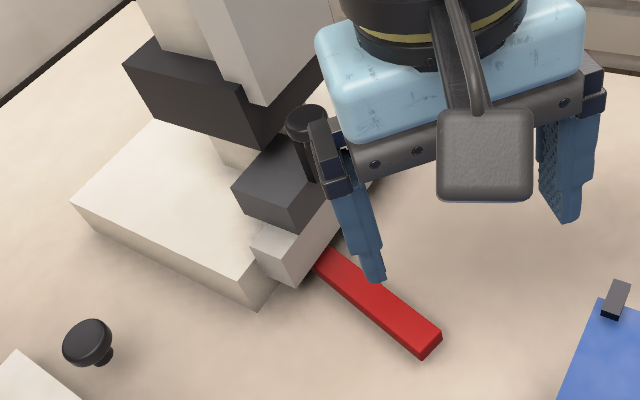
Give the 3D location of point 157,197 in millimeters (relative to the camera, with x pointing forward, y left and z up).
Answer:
(664, 186, 3)

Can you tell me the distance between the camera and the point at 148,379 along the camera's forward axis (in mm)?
579

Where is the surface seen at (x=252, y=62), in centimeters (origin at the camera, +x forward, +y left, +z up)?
(45.9, 5.3, 10.9)

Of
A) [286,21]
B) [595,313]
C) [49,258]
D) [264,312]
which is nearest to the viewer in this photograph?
[595,313]

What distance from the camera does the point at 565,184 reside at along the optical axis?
11.09 inches

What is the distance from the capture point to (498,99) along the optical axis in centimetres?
22.6

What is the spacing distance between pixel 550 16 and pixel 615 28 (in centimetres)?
175.9

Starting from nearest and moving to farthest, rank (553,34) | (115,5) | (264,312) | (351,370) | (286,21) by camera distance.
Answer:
(553,34)
(286,21)
(351,370)
(264,312)
(115,5)

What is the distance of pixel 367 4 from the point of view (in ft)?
0.62

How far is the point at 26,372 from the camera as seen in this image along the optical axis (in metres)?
0.58

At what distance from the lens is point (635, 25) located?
1.67m

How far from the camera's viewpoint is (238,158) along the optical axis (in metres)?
0.64

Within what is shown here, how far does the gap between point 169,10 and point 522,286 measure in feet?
1.32

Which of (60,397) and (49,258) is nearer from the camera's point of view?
(60,397)

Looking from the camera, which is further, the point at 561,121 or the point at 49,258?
the point at 49,258

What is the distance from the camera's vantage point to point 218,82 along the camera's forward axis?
49.5cm

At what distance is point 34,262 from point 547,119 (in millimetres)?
684

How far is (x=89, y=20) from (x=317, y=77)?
2.59 metres

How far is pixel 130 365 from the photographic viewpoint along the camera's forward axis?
0.60 metres

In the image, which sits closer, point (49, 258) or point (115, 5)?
point (49, 258)

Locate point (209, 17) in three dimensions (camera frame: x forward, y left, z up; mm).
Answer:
(441, 84, 138)

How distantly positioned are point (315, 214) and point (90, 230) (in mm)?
347

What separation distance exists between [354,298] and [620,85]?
1.344ft
